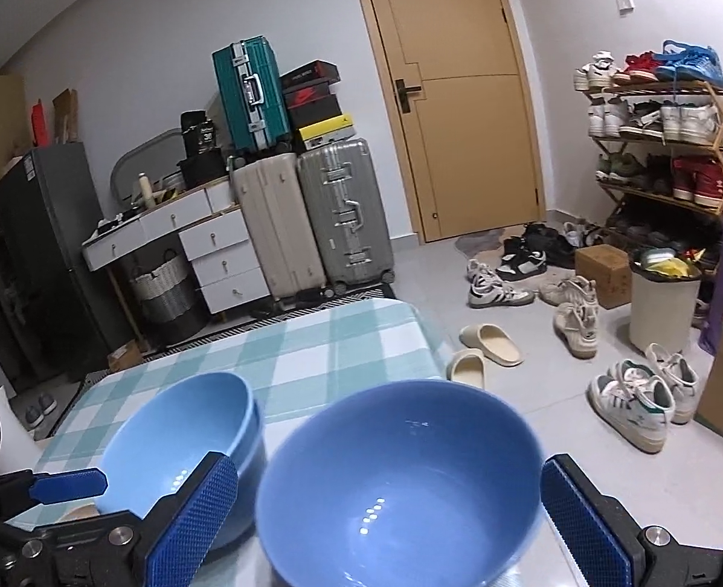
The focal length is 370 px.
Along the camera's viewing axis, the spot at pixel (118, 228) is 1.8m out.
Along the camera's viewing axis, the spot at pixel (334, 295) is 2.1m out.
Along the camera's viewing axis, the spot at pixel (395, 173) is 2.4m out.
